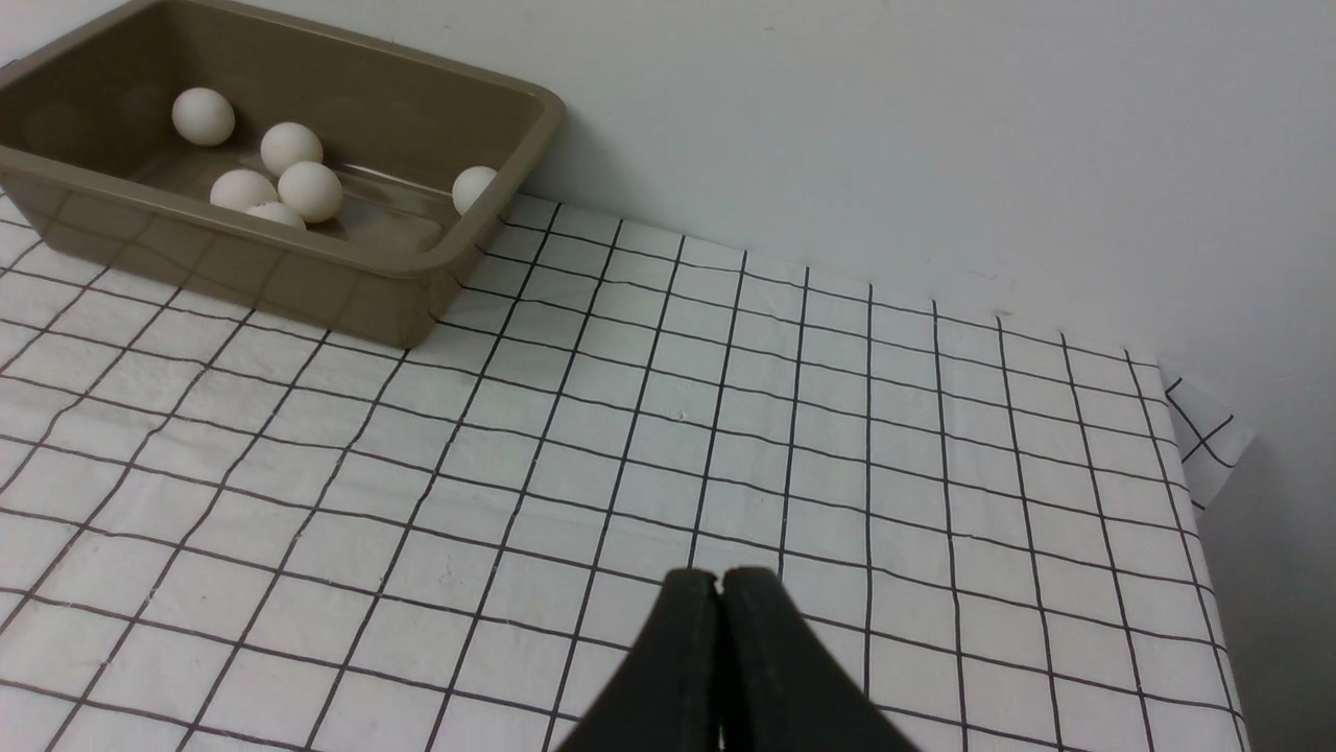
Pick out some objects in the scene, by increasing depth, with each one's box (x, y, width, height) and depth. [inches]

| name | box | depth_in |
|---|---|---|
| white ball | [245, 202, 61, 27] | 23.3 |
| white ball | [210, 169, 68, 42] | 23.6 |
| white ball | [278, 161, 64, 61] | 24.4 |
| white ball | [260, 122, 64, 53] | 25.5 |
| white ball | [452, 166, 45, 50] | 25.7 |
| white ball | [172, 88, 63, 58] | 26.3 |
| brown storage bin | [0, 0, 564, 347] | 26.9 |

